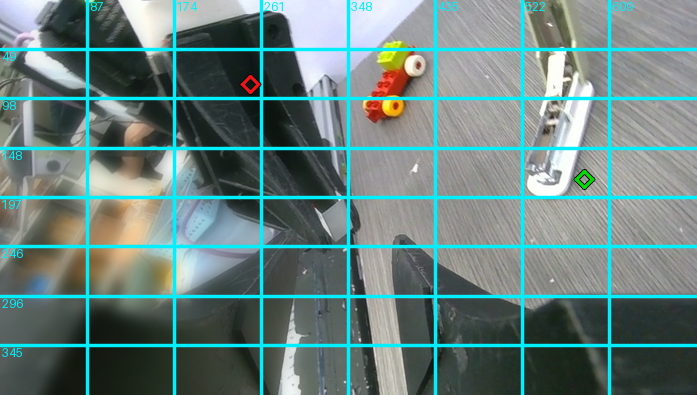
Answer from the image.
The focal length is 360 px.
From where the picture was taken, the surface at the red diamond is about 20 centimeters away.
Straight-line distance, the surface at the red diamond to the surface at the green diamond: 25 centimeters.
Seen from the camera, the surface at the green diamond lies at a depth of 27 centimeters.
